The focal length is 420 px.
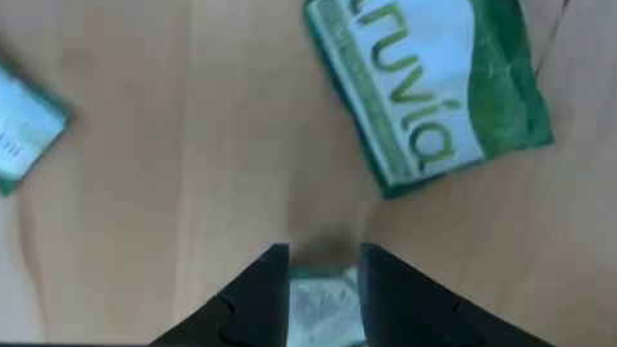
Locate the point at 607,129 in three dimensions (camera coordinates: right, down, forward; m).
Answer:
(0.067, -0.010, 0.099)

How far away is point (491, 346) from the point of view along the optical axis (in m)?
0.06

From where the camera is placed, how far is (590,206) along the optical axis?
4.21 inches

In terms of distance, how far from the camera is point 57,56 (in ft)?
0.32

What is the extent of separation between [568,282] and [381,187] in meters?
0.06

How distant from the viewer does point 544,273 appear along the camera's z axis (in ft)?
0.38

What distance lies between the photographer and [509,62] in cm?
9.1

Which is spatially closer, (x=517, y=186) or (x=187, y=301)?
(x=517, y=186)

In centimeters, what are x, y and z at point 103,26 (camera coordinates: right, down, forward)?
(-4.9, -3.5, 9.5)

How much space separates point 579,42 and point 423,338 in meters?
0.07

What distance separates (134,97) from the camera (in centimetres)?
10.2

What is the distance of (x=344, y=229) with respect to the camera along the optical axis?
0.374 feet

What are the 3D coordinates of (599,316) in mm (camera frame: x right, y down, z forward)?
(81, 40, 121)

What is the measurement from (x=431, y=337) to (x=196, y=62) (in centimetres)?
7.6

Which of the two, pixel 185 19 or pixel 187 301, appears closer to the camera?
pixel 185 19

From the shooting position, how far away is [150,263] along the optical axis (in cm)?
12.4

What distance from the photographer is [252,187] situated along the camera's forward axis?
110 mm

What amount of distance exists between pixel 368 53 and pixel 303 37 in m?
0.01

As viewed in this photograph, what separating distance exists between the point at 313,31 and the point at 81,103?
0.204ft

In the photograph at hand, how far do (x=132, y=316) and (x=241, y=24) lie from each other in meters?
0.10
